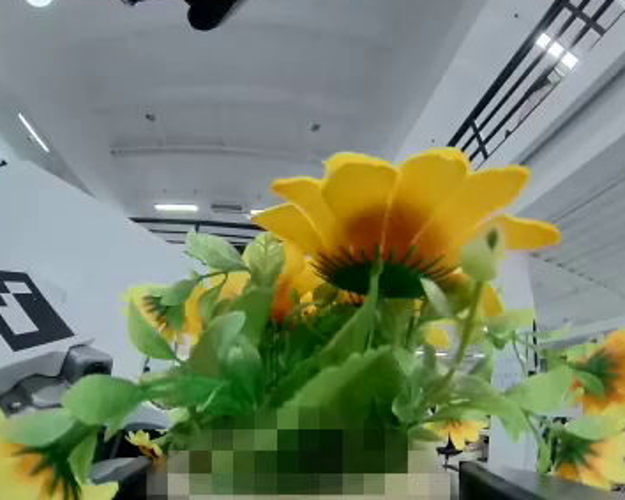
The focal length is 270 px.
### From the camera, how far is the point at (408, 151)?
4.10 m from the camera.

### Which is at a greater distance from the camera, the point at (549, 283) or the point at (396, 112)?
The point at (396, 112), I'd say.

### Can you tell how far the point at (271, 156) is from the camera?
It's roughly 5.56 m from the lens.

